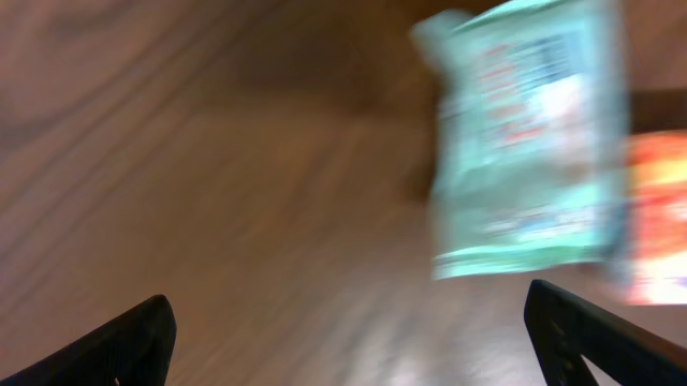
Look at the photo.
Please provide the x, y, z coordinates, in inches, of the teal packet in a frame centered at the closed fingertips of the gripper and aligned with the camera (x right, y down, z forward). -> (4.0, -2.5, 2.3)
